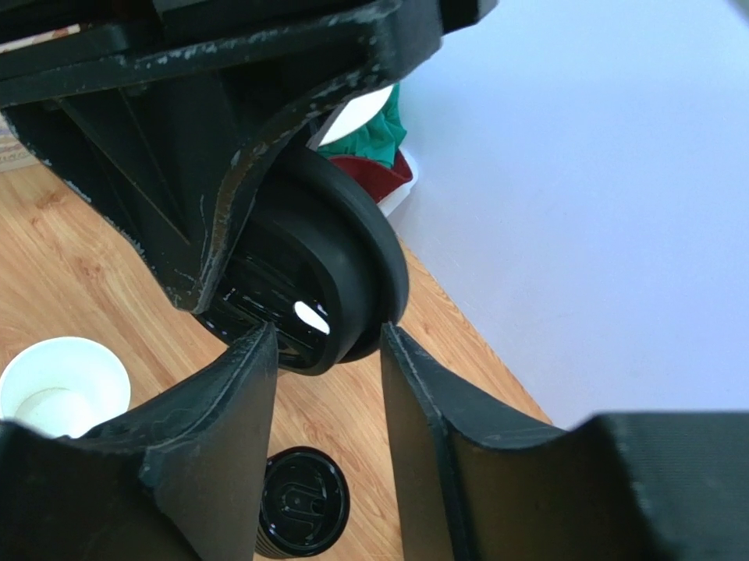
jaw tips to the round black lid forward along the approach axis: 5.5 cm.
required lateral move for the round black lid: Left.
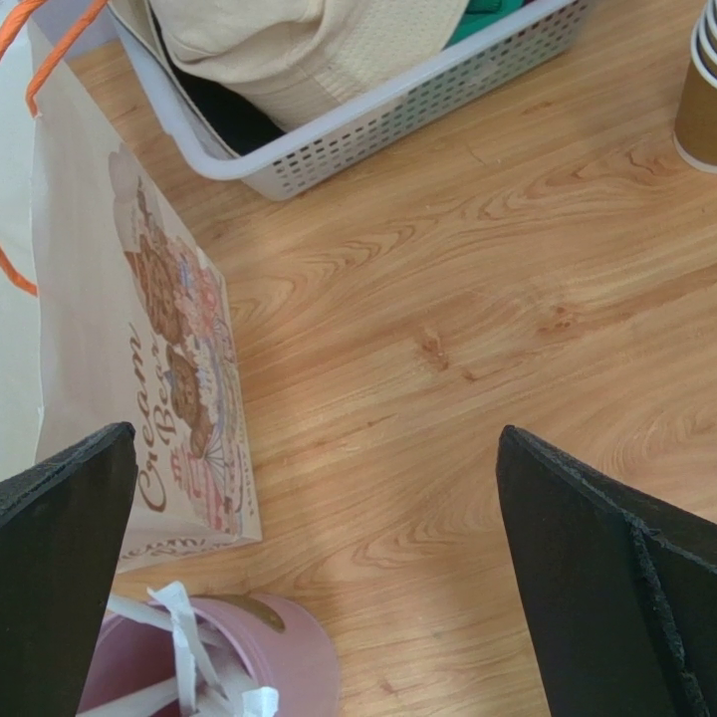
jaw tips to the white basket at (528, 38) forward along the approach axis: 38.3 cm.
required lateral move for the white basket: Right.
